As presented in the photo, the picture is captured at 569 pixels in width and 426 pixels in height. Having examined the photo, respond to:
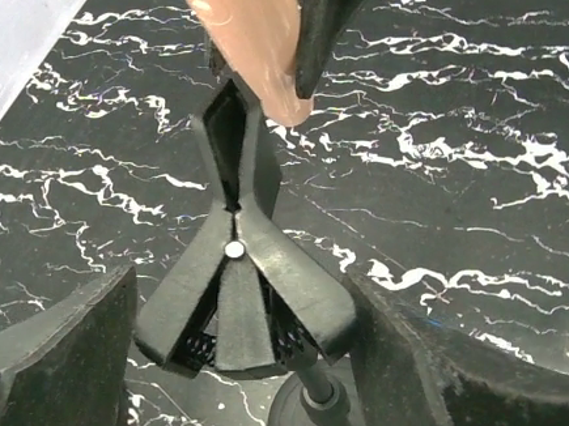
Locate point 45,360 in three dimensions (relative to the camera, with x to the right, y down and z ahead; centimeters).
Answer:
(-3.9, 2.4, 8.0)

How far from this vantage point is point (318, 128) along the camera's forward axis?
534 millimetres

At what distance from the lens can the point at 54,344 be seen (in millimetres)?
85

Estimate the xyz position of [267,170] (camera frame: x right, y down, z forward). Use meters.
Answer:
(-0.005, -0.012, 0.151)

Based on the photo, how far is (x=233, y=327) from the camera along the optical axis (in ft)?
0.385

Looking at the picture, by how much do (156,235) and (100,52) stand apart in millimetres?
308

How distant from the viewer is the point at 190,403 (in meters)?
0.409

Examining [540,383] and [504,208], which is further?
[504,208]

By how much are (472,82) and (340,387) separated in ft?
1.255

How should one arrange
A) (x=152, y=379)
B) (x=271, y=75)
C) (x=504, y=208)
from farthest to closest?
(x=504, y=208) → (x=152, y=379) → (x=271, y=75)

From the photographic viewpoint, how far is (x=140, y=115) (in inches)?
23.09

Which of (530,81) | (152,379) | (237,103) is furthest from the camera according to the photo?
(530,81)

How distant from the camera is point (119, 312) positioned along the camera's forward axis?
0.129m

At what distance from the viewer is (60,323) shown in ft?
0.311

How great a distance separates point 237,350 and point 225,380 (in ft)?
1.046

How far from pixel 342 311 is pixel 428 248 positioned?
0.351 m

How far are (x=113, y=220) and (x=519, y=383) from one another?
0.491m

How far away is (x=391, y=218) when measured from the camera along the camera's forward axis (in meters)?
0.467

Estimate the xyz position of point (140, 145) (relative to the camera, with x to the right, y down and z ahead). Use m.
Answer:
(-0.161, -0.075, 0.563)

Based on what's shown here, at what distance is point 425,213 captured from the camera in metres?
0.464

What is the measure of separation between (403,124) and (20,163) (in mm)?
434

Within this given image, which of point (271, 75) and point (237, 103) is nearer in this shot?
point (237, 103)

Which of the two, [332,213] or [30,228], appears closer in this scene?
[332,213]
